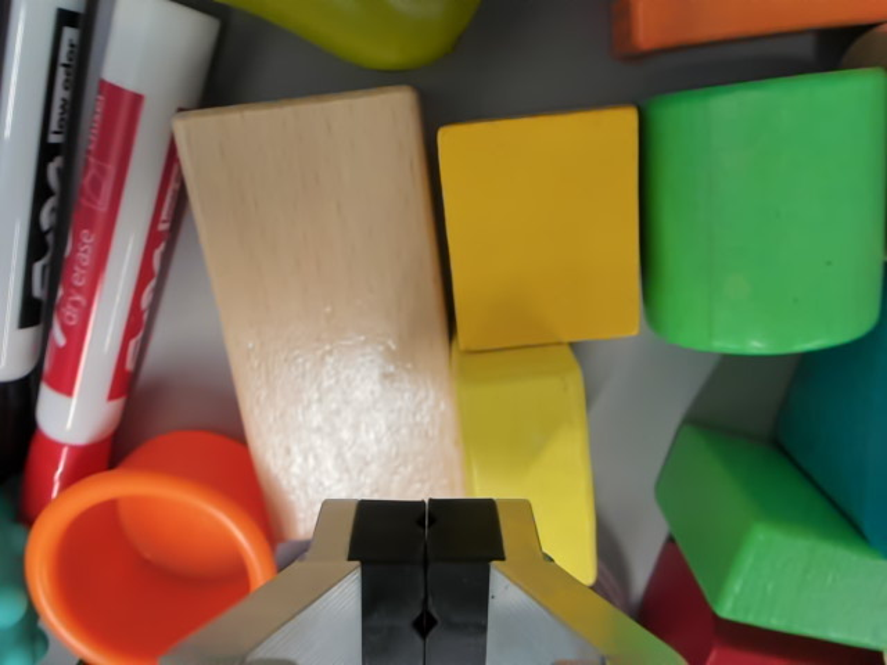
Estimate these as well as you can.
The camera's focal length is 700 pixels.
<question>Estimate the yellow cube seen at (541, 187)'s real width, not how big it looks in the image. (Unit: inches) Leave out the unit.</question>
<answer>1.3</answer>
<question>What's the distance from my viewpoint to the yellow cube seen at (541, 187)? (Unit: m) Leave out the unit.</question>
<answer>0.120</answer>
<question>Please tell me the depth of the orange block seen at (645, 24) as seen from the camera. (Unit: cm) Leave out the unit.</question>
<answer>12.3</answer>
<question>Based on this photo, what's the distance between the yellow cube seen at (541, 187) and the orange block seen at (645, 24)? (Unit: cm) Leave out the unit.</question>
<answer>3.5</answer>
